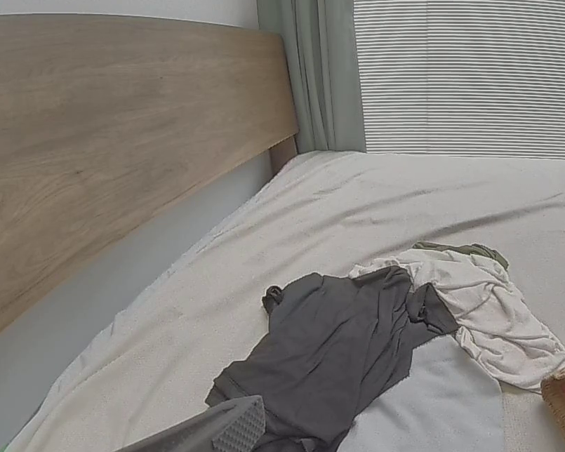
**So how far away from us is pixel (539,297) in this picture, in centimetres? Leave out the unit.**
46.2

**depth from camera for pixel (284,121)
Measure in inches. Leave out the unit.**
53.0

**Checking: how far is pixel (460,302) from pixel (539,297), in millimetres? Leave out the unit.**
156

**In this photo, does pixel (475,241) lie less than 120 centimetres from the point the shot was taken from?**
Yes.

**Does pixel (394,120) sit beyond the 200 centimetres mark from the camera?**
No.

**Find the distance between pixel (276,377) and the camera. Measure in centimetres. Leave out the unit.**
40.7

